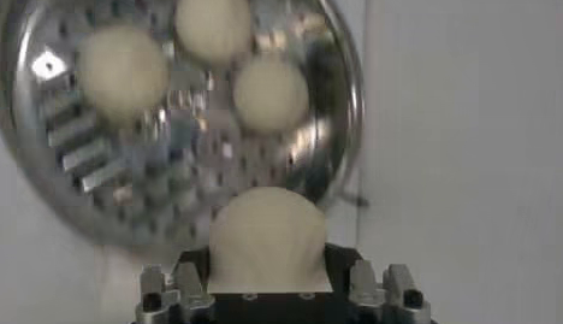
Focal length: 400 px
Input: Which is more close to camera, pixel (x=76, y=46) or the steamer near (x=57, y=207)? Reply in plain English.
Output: That's the steamer near (x=57, y=207).
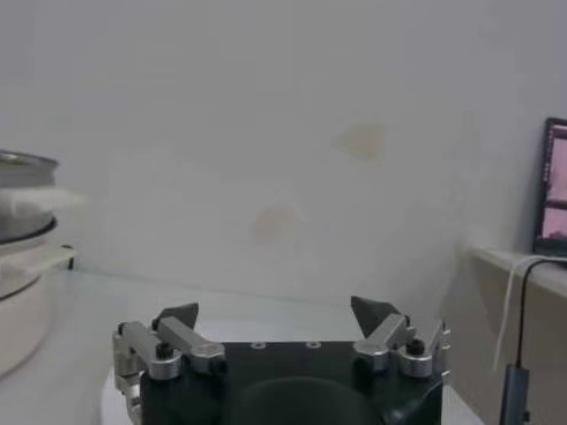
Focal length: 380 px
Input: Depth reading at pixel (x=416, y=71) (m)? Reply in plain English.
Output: The camera is 0.706 m from pixel (x=416, y=71).
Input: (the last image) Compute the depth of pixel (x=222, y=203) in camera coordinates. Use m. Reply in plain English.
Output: Maybe 0.701 m.
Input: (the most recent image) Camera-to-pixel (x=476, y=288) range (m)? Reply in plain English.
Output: Depth: 0.764 m.
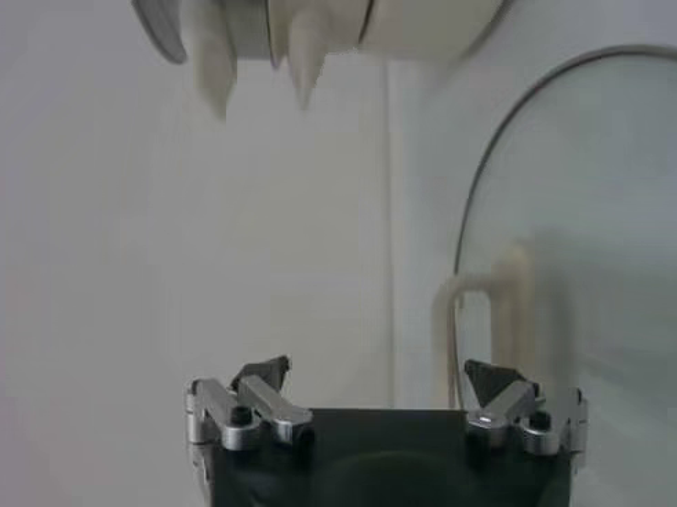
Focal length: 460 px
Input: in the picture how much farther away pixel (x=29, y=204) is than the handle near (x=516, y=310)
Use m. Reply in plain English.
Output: Looks like 0.290 m.
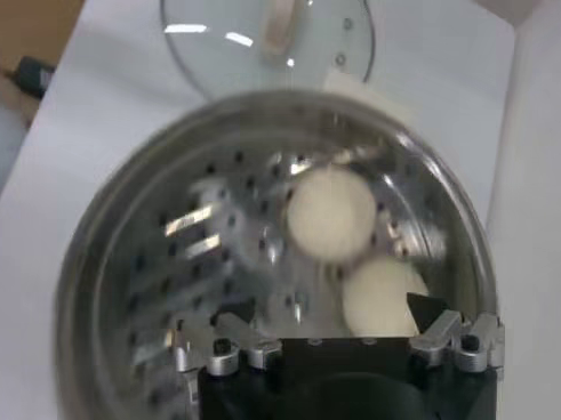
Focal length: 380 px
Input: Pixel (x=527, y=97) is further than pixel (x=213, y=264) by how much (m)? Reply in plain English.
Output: My estimate is 0.246 m.
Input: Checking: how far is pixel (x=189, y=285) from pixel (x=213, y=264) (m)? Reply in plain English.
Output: It comes to 0.024 m.
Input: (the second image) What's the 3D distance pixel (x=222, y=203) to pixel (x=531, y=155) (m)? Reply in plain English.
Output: ~0.593 m
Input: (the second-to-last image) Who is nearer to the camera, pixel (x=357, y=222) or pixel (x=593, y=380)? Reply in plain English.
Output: That would be pixel (x=593, y=380).
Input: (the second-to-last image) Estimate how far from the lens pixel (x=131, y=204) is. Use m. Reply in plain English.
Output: Around 0.576 m.
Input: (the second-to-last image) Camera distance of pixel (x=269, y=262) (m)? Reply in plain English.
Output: Its depth is about 0.586 m.
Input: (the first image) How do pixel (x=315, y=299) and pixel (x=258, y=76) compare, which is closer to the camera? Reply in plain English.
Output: Pixel (x=315, y=299) is the nearer one.
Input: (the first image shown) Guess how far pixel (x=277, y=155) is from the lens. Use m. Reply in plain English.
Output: About 0.390 m.
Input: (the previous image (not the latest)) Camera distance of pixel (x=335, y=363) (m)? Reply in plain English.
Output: 0.589 m from the camera.
